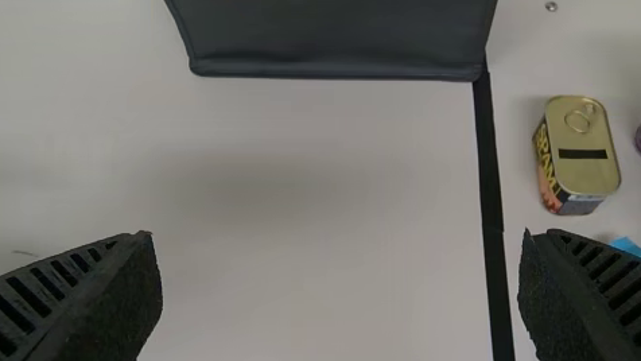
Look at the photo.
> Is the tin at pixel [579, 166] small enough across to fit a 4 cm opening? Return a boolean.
false
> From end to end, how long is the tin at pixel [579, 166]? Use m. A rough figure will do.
0.11 m
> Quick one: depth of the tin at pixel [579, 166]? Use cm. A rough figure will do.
45 cm
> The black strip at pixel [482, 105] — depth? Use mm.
533 mm
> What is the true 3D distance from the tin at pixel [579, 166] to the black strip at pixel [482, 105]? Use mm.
126 mm
